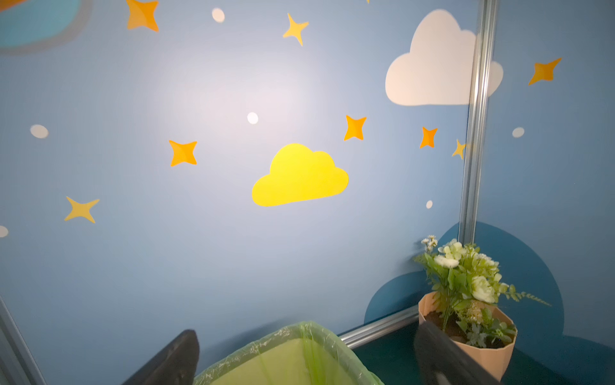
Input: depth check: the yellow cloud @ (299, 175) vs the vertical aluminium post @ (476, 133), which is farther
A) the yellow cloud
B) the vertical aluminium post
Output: B
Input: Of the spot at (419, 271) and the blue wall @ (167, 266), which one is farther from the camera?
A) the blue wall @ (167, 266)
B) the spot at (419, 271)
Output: B
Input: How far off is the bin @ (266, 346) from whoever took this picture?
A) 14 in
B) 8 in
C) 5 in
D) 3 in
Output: A
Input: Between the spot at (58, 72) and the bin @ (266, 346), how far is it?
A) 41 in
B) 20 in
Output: B
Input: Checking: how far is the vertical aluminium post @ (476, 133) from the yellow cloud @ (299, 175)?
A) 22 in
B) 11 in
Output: A
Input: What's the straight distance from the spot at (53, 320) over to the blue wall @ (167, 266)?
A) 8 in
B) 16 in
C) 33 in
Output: A
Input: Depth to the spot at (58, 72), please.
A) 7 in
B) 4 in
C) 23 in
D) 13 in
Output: D
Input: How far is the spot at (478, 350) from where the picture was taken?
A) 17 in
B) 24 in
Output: A
